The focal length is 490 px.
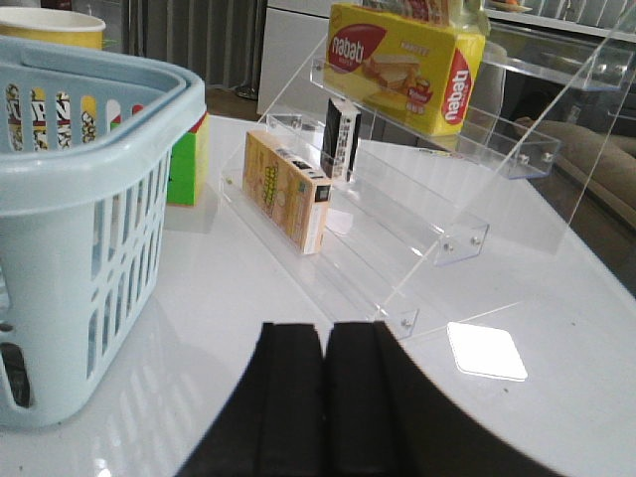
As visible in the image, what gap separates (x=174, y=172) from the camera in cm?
54.2

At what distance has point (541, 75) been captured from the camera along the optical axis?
40.7 cm

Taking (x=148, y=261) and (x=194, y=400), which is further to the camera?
(x=148, y=261)

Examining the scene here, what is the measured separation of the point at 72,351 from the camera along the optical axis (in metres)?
0.27

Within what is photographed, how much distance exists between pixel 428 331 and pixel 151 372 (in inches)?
9.12

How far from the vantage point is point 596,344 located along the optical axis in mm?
452

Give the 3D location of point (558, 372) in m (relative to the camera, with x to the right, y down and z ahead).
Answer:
(0.202, 0.120, 0.410)

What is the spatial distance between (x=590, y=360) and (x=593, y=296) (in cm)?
12.2

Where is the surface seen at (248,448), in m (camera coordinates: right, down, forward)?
(-0.010, 0.032, 0.071)

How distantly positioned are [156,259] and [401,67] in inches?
11.24

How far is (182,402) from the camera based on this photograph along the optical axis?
32.5 cm

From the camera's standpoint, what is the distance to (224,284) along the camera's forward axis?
448 millimetres

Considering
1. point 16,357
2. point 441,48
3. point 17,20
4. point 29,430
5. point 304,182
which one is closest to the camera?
point 16,357

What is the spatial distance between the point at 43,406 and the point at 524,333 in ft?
1.26

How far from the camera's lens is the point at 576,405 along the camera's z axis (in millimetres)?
377

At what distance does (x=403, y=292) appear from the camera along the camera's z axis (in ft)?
1.58

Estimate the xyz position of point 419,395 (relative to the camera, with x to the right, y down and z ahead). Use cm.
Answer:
(1.8, 2.8, 8.3)

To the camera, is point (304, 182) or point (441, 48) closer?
point (441, 48)

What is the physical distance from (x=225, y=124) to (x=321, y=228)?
0.43 meters

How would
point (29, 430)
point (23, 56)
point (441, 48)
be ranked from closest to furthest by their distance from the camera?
point (29, 430) < point (23, 56) < point (441, 48)

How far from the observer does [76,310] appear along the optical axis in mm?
253

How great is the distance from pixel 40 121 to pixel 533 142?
37.8cm
